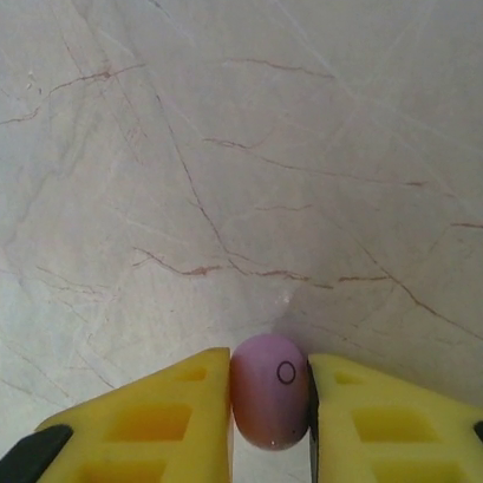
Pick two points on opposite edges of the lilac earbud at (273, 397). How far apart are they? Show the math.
Real size ≈ 2.1 cm
Opposite edges: (273, 333), (273, 450)
Size in pixels = 450 - 333 = 117 px
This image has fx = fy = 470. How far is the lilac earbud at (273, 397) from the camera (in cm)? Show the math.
Distance from the camera = focal length * real size / size in pixels = 470 * 2.1 / 117 = 8.4 cm
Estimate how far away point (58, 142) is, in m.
0.133
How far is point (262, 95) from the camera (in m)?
0.090
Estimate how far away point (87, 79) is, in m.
0.120
